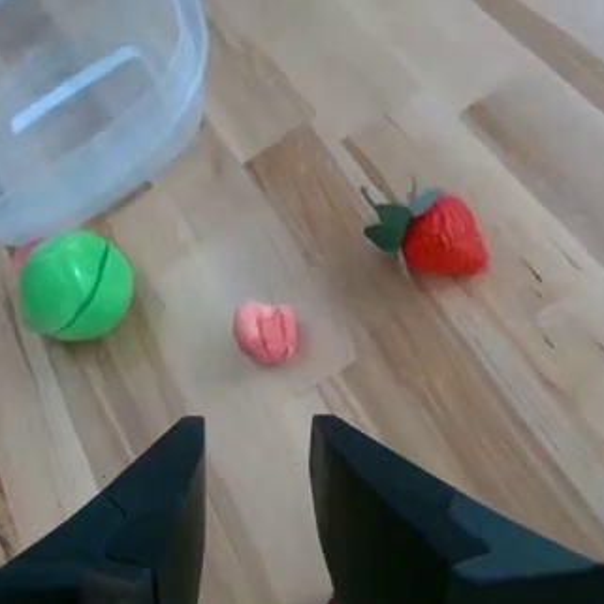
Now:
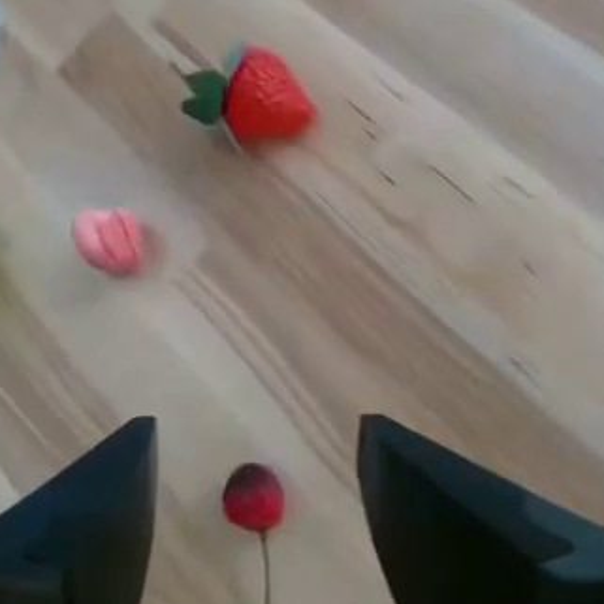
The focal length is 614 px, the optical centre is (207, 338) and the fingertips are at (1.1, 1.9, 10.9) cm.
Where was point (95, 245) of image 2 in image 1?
[252, 334]
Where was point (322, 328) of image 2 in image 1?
[452, 467]
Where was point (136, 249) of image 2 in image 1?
[289, 346]
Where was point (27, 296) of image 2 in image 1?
[168, 360]
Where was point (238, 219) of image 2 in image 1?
[390, 341]
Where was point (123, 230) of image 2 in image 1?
[281, 326]
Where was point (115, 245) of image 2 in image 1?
[271, 338]
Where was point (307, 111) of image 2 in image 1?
[482, 261]
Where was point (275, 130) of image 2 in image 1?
[447, 270]
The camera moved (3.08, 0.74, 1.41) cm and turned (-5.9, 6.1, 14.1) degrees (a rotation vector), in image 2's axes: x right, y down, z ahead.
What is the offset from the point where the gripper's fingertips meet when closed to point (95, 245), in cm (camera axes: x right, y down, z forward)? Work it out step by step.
Match in image 1: (252, 334)
Lens distortion: small
Corrected for the turn = (252, 334) rotated by (5.9, -6.1, -14.1) degrees = (177, 268)
Parallax in x = 177 - 95 = 82 px
Pixels from centre = 177 - 207 = -30 px
Depth = (focal length * move right - pixels from centre * move ahead) / parallax = (614 * 3.08 - (-30) * 1.41) / 82 = (1891.12 - (-42.3)) / 82 = 1933.42 / 82 = 23.6 cm
Right of the camera = (x - centre x) * depth / focal length = (95 - 207) * 23.6 / 614 = -4.3 cm
Down from the camera = (y - centre y) * depth / focal length = (245 - 338) * 23.6 / 614 = -3.6 cm
Offset = (right, down, depth) - fingertips = (-4.3, -3.6, 23.6) - (1.1, 1.9, 10.9) = (-5.4, -5.5, 12.7) cm
Between the fingers? no
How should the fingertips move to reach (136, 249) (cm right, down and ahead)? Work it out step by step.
Match in image 1: (289, 346)
Lens distortion: small
Corrected for the turn = (289, 346) rotated by (5.9, -6.1, -14.1) degrees = (216, 271)
Parallax in x = 216 - 136 = 80 px
Pixels from centre = 216 - 207 = 9 px
Depth = (focal length * move right - pixels from centre * move ahead) / parallax = (614 * 3.08 - 9 * 1.41) / 80 = (1891.12 - 12.69) / 80 = 1878.43 / 80 = 23.5 cm
Right of the camera = (x - centre x) * depth / focal length = (136 - 207) * 23.5 / 614 = -2.7 cm
Down from the camera = (y - centre y) * depth / focal length = (249 - 338) * 23.5 / 614 = -3.4 cm
Offset = (right, down, depth) - fingertips = (-2.7, -3.4, 23.5) - (1.1, 1.9, 10.9) = (-3.8, -5.3, 12.6) cm
Between the fingers? no
